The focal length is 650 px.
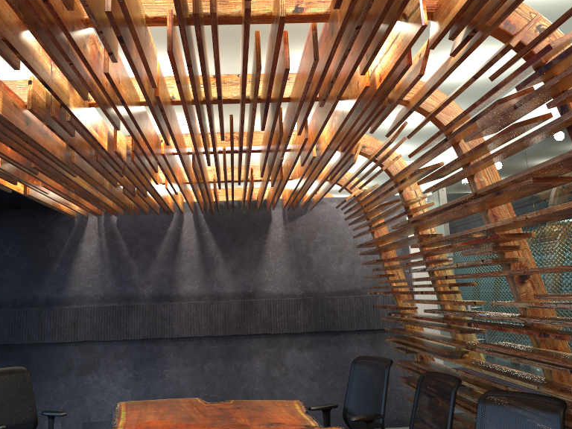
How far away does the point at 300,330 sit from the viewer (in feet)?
29.7

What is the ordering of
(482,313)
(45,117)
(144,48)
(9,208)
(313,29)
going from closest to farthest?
(144,48) → (313,29) → (45,117) → (482,313) → (9,208)

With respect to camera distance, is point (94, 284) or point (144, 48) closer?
point (144, 48)

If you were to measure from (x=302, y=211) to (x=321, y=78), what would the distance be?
5880mm

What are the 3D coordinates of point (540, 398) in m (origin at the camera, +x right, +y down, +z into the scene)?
(1.40, 1.00, 3.86)

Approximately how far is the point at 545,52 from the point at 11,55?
2.35 m

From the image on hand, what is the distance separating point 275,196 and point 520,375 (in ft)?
12.3

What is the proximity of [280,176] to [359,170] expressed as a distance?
878 millimetres

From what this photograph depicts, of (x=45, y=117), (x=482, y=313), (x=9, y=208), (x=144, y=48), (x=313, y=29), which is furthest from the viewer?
(x=9, y=208)

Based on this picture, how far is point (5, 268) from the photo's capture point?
8.87 meters

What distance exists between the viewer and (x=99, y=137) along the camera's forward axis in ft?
15.1

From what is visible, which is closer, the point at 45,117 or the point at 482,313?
the point at 45,117

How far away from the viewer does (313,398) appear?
9.00 metres

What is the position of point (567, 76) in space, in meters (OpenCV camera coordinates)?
(1.15, -0.56, 2.67)

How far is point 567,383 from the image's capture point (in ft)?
14.0

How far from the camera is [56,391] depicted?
345 inches

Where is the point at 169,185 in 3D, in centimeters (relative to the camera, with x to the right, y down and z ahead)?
(-124, -31, 696)

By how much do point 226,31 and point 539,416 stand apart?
2.97m

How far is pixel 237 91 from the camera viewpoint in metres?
4.31

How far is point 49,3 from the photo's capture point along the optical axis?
91.7 inches

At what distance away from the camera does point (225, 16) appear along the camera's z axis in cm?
295

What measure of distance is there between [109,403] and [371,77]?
6583 millimetres

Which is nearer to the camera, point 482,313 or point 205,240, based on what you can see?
point 482,313
